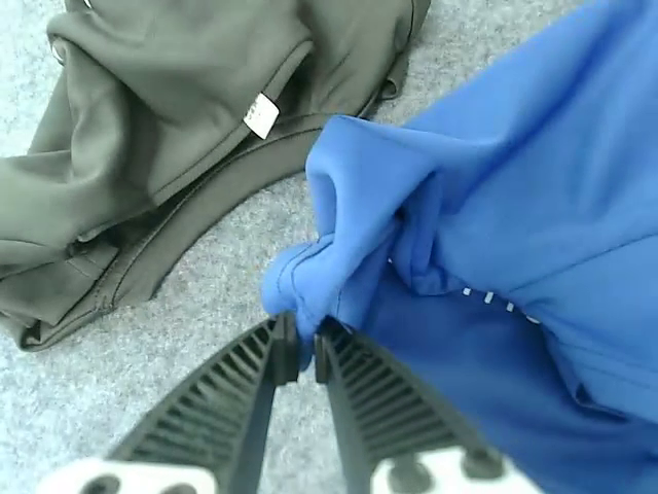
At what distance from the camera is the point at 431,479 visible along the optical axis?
7.2 centimetres

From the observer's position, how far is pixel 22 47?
22.1cm

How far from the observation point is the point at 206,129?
0.621ft

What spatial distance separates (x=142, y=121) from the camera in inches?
7.54

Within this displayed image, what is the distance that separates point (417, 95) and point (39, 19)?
7.21 inches

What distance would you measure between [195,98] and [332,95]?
56 mm

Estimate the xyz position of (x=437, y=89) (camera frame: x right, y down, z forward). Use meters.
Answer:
(0.052, -0.068, 0.206)

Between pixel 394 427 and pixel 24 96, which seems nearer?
pixel 394 427

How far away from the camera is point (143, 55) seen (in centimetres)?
17.6

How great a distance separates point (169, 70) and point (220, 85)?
0.02m

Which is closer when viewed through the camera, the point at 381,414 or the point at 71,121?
the point at 381,414

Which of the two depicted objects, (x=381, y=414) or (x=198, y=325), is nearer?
(x=381, y=414)

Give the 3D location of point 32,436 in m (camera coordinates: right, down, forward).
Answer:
(-0.114, 0.077, 0.186)

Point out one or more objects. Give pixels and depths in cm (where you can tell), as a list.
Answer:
- dark olive shirt [155,124]: 19.2 cm
- blue shirt [494,206]

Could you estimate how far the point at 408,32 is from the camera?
0.21m

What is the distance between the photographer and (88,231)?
175 mm

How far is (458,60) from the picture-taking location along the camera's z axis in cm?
20.8

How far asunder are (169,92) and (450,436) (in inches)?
6.23
